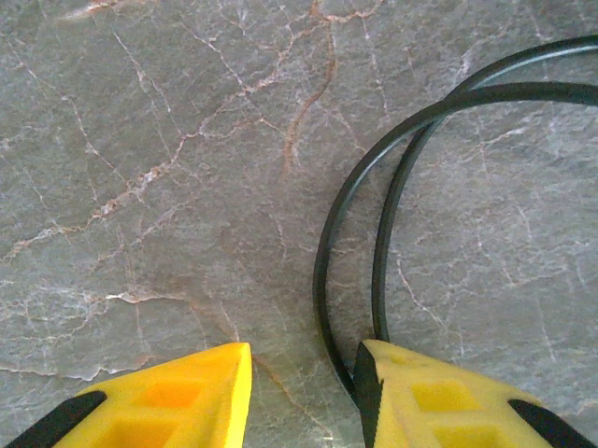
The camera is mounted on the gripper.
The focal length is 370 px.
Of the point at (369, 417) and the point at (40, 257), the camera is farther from the point at (40, 257).
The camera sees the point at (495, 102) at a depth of 84 millimeters.
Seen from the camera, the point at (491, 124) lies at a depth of 85 millimeters.
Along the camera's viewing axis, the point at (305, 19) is 90 millimeters out.
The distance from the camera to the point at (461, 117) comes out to 86 millimeters.
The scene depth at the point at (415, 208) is 89 millimeters.
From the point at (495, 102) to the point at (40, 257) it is 128 millimeters.
